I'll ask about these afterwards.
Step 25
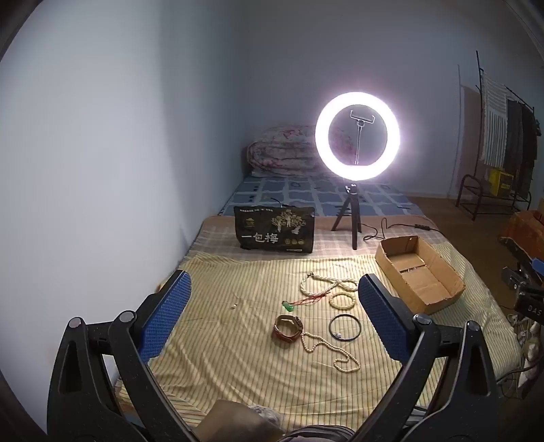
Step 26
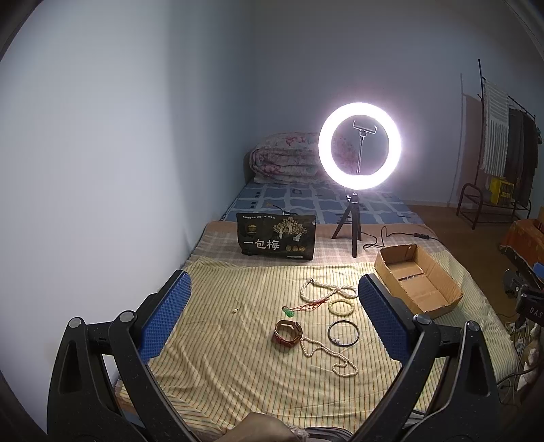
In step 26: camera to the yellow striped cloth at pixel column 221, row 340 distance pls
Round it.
Roughly 38 cm from the viewpoint.

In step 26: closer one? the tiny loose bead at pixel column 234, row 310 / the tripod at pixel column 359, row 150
The tiny loose bead, I think.

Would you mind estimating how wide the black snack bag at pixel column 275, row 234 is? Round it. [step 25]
I'd put it at 14 cm.

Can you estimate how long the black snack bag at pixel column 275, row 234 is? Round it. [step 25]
I make the black snack bag at pixel column 275, row 234 about 24 cm.

